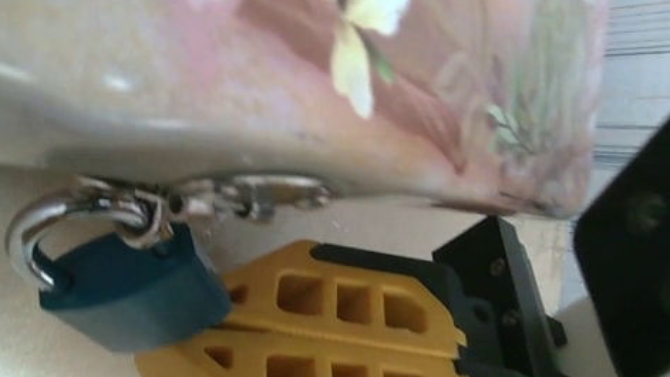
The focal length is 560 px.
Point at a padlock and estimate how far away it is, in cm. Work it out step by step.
Position in the image: (131, 298)
Opposite edges: (49, 312), (184, 225)
Apparent size = √((184 − 49)² + (312 − 225)²) = 161 px
Actual size ≈ 2.4 cm
Depth = focal length × actual size / apparent size = 560 × 2.4 / 161 = 8.3 cm
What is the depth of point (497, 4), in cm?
8.9
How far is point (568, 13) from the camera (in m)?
0.11
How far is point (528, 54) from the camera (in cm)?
10.0
